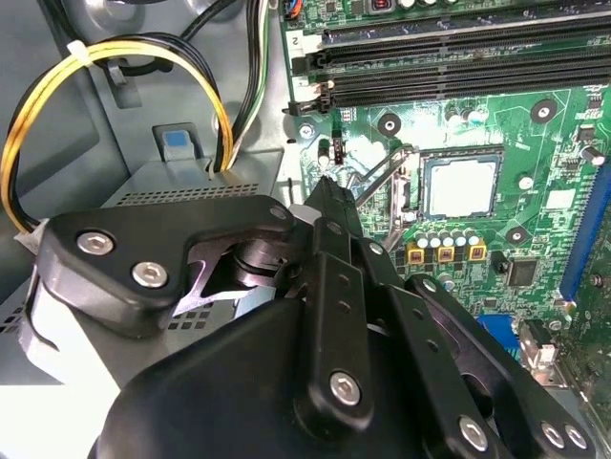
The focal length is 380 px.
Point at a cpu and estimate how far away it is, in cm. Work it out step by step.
Pixel: (460, 187)
Edge pixels: (425, 187), (494, 184)
Size in the image = sqrt((494 - 425)^2 + (187 - 184)^2) = 69 px
True size ≈ 3.7 cm
Depth = focal length * true size / size in the image = 380 * 3.7 / 69 = 20.4 cm
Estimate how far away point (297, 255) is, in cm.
11.5
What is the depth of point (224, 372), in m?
0.065
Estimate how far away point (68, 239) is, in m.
0.070
